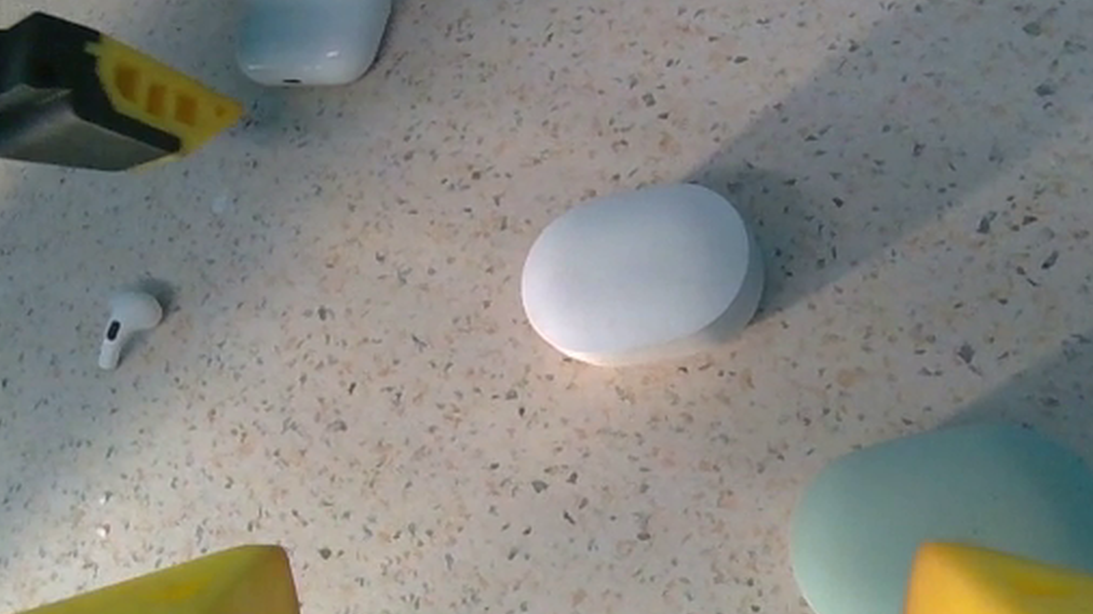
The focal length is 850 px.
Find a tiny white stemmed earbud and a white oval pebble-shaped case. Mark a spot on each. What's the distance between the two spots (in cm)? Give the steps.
Tiny white stemmed earbud: at (124, 325), depth ≈ 29.1 cm
White oval pebble-shaped case: at (640, 275), depth ≈ 20.1 cm
Gap across the image ≈ 17.4 cm
Depth gap = 29.1 − 20.1 = 9.0 cm
Straight-line distance = √(gap across the image² + depth gap²) = √(17.4² + 9.0²) = 19.6 cm
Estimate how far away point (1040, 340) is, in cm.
18.7
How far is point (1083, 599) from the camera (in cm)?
7.4
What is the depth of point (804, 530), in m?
0.176
